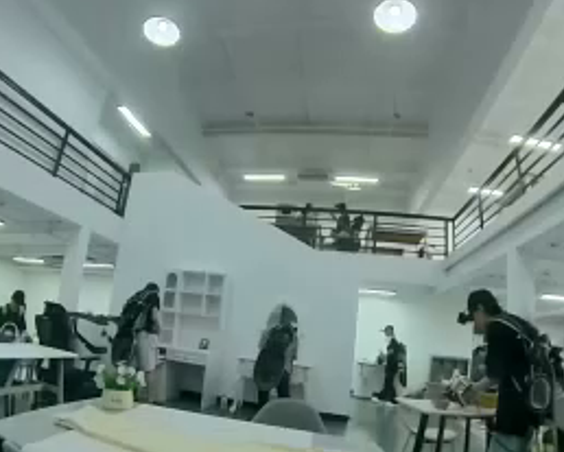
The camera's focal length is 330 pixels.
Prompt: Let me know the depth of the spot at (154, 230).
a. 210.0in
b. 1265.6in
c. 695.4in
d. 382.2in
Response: a. 210.0in

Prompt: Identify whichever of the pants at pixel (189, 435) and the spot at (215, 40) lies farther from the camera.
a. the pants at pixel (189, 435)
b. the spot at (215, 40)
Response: b. the spot at (215, 40)

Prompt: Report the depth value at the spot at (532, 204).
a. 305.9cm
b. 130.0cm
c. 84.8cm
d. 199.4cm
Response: a. 305.9cm

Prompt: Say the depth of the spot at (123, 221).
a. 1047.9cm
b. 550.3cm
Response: b. 550.3cm

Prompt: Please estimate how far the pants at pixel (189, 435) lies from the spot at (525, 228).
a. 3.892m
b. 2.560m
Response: a. 3.892m

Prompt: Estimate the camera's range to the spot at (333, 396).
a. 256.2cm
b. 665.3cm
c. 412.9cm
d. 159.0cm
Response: c. 412.9cm

